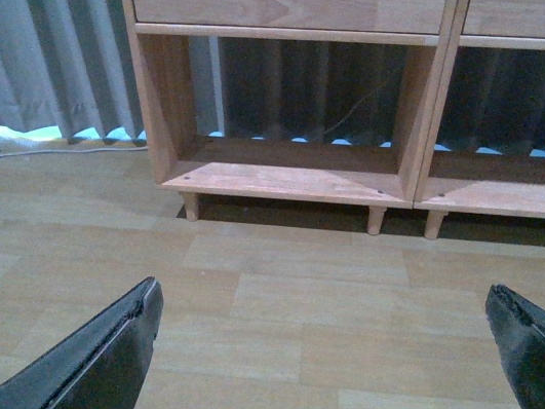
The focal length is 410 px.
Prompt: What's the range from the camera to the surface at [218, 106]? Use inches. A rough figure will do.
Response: About 47 inches

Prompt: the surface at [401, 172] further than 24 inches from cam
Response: Yes

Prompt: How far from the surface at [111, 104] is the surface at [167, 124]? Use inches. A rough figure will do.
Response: About 19 inches

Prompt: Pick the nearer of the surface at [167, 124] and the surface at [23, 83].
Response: The surface at [167, 124]

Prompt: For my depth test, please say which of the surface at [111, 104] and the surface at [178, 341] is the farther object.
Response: The surface at [111, 104]

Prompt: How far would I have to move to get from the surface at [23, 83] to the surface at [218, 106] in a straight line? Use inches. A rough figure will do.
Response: About 25 inches

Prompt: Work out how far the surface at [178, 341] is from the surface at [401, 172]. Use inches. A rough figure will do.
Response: About 25 inches

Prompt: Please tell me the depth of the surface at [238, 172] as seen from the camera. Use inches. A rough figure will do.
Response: About 41 inches

